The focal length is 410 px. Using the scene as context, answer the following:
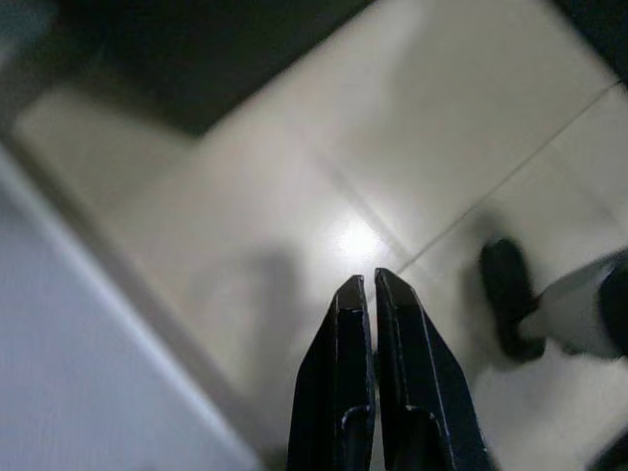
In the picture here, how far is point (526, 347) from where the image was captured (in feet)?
1.933

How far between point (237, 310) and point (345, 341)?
21.50 inches

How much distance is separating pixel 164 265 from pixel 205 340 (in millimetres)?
125

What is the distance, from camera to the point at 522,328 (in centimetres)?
56.8

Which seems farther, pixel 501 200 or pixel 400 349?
pixel 501 200

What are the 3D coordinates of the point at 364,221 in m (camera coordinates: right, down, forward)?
(0.078, -0.021, 0.626)

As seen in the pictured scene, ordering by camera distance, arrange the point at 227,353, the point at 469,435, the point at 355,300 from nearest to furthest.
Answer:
1. the point at 469,435
2. the point at 355,300
3. the point at 227,353

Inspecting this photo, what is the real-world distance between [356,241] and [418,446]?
55.6 centimetres

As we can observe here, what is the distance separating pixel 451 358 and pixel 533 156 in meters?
0.682

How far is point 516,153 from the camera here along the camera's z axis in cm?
64.9

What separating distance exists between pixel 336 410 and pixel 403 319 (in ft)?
0.072

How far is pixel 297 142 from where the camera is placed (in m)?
0.642

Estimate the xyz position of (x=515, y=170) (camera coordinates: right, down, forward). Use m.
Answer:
(0.324, -0.104, 0.646)

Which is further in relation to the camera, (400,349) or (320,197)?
(320,197)

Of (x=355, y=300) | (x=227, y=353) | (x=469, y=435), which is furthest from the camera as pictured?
(x=227, y=353)

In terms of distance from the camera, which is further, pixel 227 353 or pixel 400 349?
pixel 227 353

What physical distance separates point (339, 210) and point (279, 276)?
0.136 metres

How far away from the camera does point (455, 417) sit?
6.5 cm

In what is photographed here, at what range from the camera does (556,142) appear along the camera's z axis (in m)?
0.665

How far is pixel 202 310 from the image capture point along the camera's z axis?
0.598 m

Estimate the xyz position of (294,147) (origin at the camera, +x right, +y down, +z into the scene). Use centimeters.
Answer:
(-3.0, -13.8, 64.1)

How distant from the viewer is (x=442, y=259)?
2.044ft

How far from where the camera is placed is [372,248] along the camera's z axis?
619 millimetres
